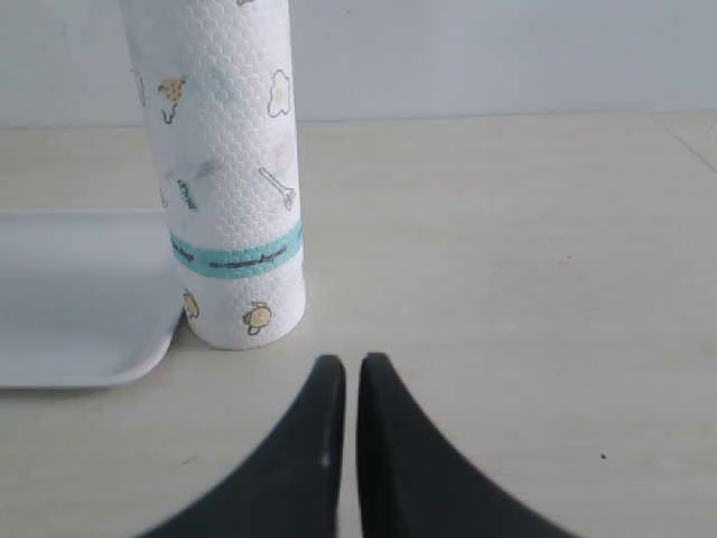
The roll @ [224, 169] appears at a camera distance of 29.6cm.
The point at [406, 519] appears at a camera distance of 6.2cm.
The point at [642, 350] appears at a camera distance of 36.3cm.
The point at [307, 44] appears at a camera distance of 62.8cm.
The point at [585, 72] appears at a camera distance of 65.5cm.
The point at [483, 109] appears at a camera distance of 68.1cm.
